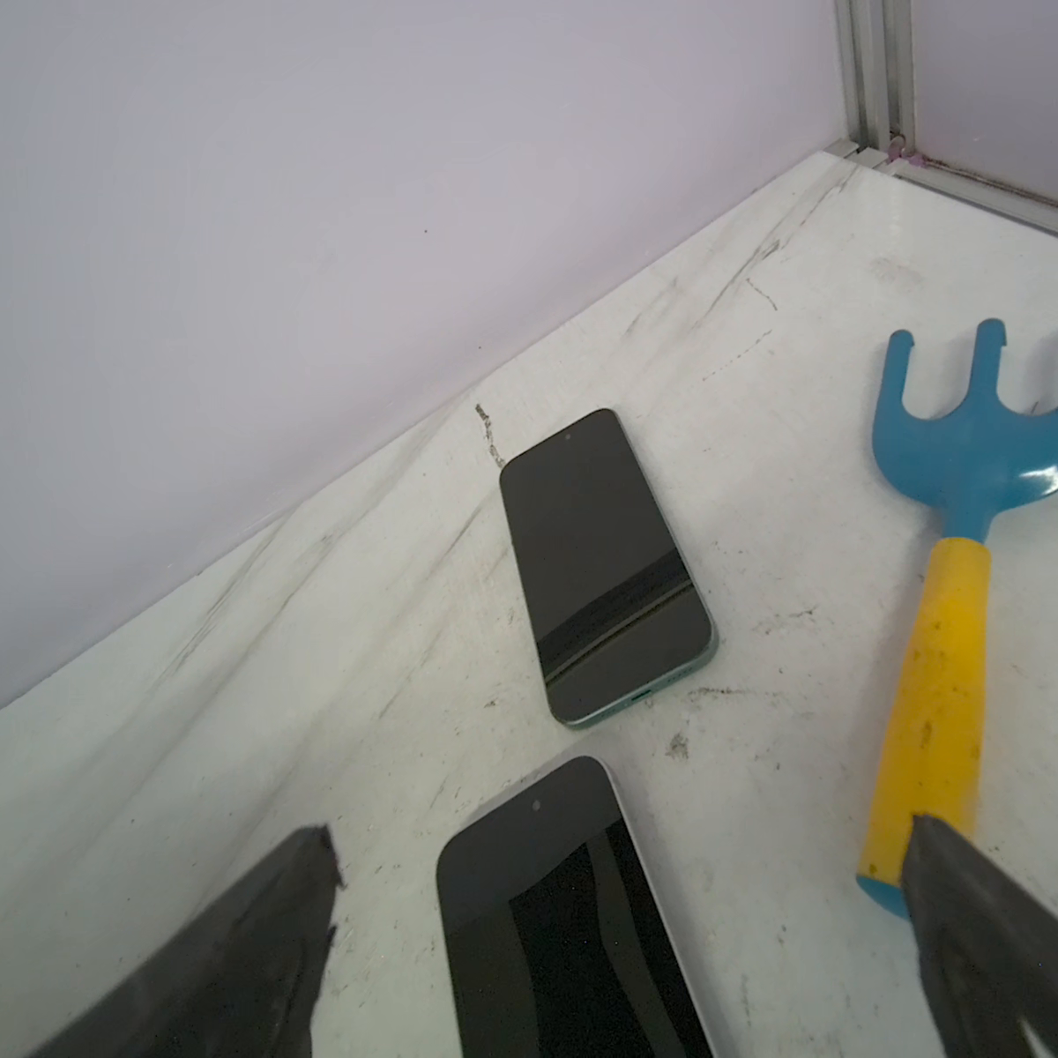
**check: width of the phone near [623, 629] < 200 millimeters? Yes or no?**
yes

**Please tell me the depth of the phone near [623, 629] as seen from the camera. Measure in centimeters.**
about 23.8 centimeters

